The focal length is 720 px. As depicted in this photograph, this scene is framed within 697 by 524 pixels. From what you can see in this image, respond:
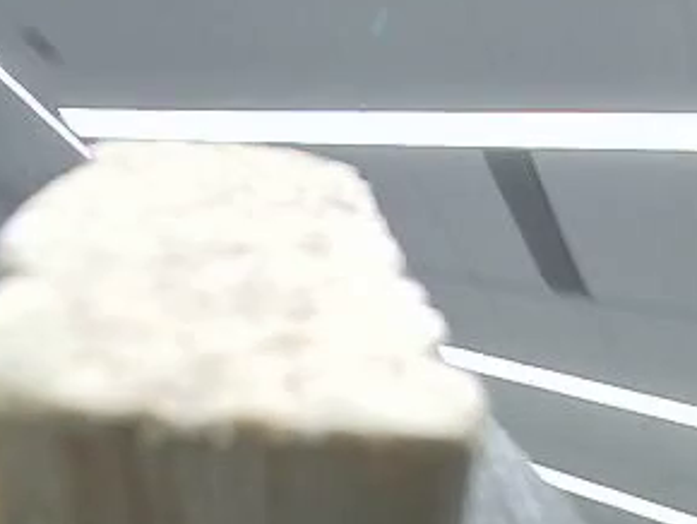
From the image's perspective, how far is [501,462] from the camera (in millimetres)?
69

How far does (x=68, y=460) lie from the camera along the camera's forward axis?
49 millimetres

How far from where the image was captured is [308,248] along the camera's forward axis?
66 millimetres

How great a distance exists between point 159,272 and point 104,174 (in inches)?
0.59

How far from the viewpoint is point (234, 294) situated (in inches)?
2.40

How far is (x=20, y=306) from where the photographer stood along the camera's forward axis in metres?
0.056

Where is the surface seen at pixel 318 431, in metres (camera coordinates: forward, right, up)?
(0.051, -0.002, -0.012)

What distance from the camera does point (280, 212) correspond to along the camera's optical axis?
0.226 feet

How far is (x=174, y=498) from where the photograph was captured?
1.99 inches

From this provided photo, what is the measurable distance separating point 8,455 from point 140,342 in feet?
0.041

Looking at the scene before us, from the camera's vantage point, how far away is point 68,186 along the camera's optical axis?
0.067 metres

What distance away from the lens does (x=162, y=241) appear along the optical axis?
0.208 feet

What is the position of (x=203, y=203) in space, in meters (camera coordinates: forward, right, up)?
(0.068, -0.014, 0.006)

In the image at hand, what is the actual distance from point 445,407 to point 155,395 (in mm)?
21

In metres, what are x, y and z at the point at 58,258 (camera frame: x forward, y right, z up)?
(0.061, -0.025, 0.000)

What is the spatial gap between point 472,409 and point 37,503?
33 mm

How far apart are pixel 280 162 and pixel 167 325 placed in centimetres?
2.8
